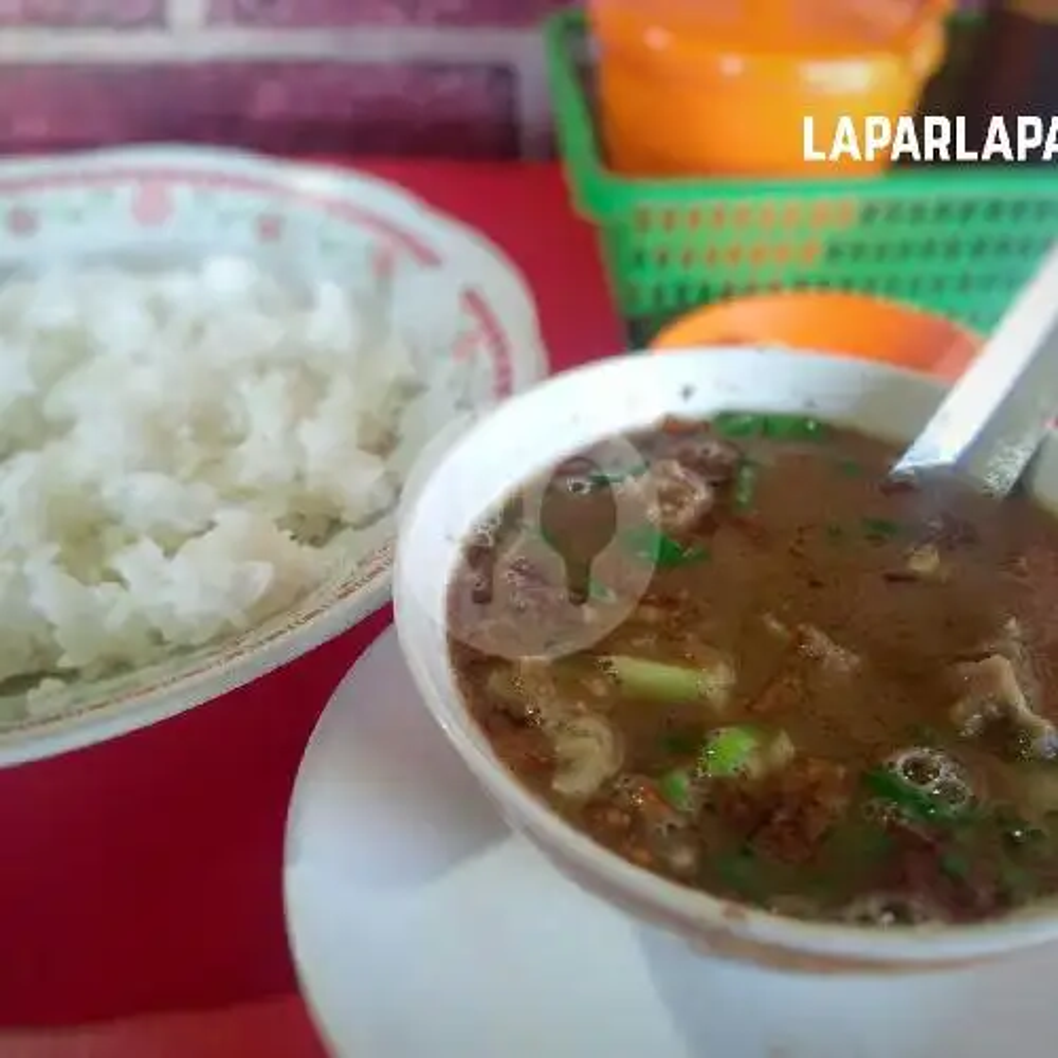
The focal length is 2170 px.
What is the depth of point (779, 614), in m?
0.437
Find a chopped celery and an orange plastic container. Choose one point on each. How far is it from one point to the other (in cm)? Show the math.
Chopped celery: at (669, 680), depth ≈ 42.1 cm
Orange plastic container: at (830, 331), depth ≈ 57.2 cm
Offset in the image plane ≈ 9.7 cm
Depth offset = 57.2 - 42.1 = 15.1 cm
Distance = √(offset in the image plane² + depth offset²) = √(9.7² + 15.1²) = 17.9 cm
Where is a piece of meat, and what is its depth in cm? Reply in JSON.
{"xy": [783, 807], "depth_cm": 39.8}
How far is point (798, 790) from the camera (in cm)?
40.1
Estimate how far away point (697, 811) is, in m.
0.397
